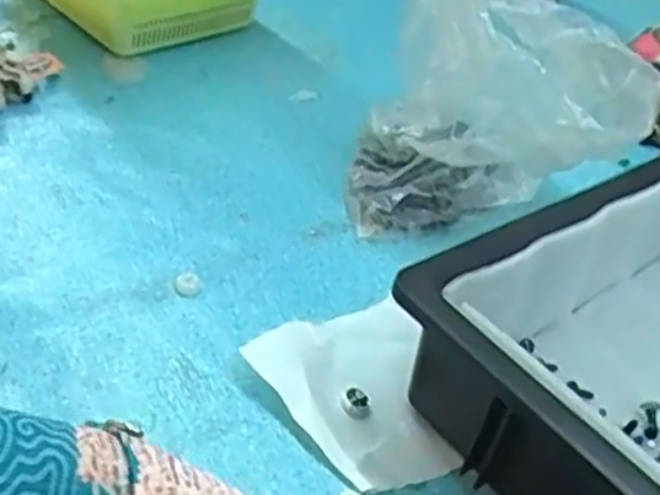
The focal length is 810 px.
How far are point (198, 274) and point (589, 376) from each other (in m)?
0.248

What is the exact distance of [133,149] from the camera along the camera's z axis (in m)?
0.615

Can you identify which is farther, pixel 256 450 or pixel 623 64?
pixel 623 64

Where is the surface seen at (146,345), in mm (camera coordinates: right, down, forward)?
(-109, 58, 472)

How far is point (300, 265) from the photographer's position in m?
0.556

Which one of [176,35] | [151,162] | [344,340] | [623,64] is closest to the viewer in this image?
[344,340]

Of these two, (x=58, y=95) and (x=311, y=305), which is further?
(x=58, y=95)

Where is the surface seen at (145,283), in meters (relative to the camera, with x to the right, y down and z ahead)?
(-0.118, 0.023, 0.508)

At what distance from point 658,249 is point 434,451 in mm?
231

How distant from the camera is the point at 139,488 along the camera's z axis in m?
0.214

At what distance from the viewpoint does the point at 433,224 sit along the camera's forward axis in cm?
59.7

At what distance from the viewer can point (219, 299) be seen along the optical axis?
1.693 ft

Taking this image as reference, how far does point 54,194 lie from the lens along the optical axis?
55.5 centimetres

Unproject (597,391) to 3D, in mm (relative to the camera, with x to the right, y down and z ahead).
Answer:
(155, 83, 488)

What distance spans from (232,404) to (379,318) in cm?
11.3

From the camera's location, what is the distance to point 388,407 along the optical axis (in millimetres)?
466

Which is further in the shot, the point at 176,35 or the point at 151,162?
the point at 176,35

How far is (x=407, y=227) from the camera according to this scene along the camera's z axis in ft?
1.940

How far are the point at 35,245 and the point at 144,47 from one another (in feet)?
0.841

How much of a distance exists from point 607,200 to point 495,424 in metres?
0.166

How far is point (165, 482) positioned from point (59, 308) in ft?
0.930

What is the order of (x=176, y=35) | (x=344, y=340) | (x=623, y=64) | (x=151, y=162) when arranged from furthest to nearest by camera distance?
(x=176, y=35), (x=151, y=162), (x=623, y=64), (x=344, y=340)

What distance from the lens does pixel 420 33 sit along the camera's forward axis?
1.927ft
